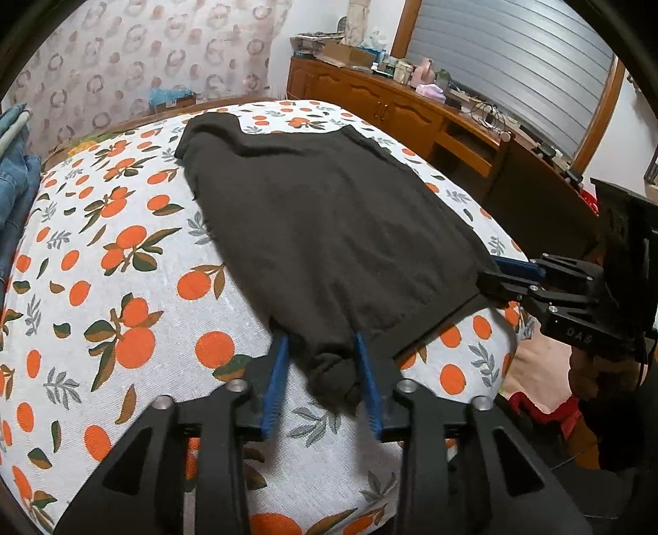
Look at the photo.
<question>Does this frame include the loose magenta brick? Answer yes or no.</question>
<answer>no</answer>
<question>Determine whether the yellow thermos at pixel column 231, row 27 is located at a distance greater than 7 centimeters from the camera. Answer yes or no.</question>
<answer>I can't see the yellow thermos here.</answer>
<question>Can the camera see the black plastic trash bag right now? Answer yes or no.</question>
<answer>no</answer>
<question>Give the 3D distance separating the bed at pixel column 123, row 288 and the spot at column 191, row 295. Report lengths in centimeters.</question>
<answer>5.0 centimeters</answer>
